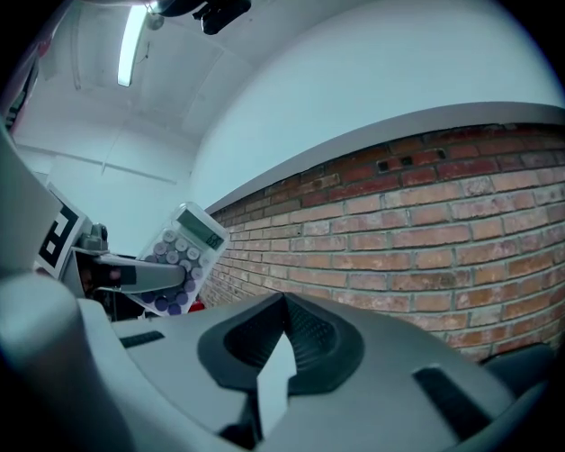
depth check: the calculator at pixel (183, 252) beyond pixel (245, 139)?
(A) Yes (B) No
B
